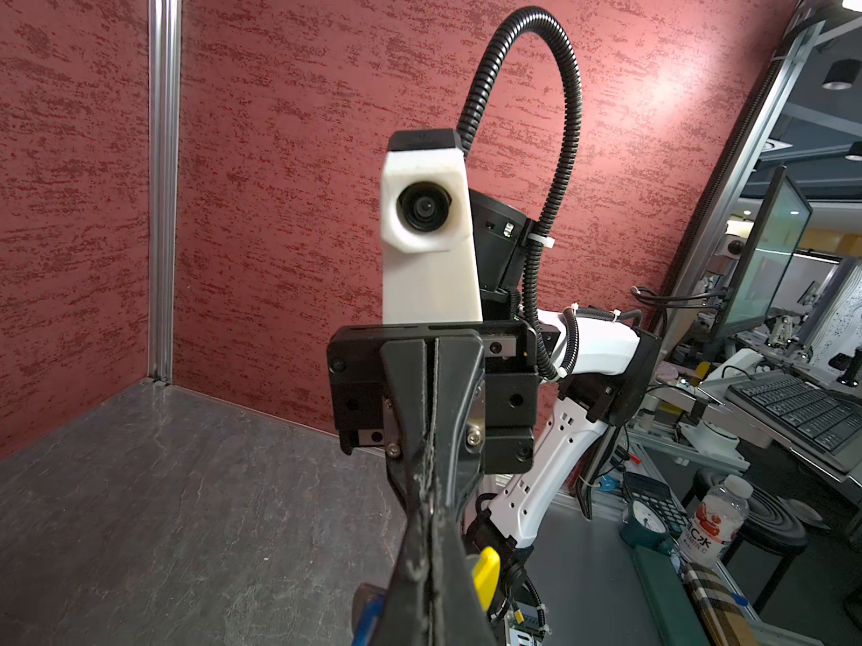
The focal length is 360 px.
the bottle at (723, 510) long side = 17.8 cm
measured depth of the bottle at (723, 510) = 68.4 cm
